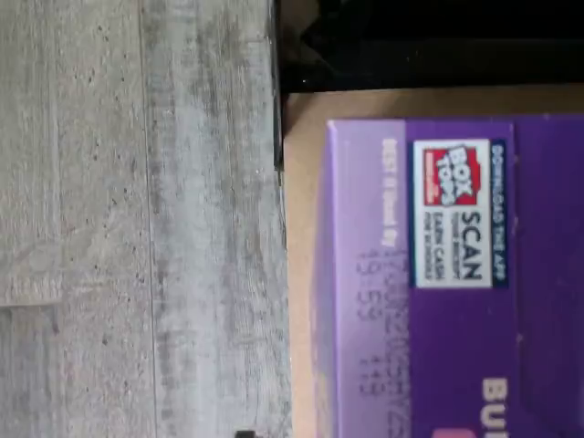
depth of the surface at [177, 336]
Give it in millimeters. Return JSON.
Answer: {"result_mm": 361}
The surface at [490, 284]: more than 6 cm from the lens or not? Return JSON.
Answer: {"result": true}
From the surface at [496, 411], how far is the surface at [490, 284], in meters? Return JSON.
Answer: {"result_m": 0.021}
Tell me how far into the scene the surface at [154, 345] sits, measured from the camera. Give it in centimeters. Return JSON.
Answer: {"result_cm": 36.0}
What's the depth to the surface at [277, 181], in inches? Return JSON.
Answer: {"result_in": 14.5}
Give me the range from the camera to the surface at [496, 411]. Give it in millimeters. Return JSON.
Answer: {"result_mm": 92}
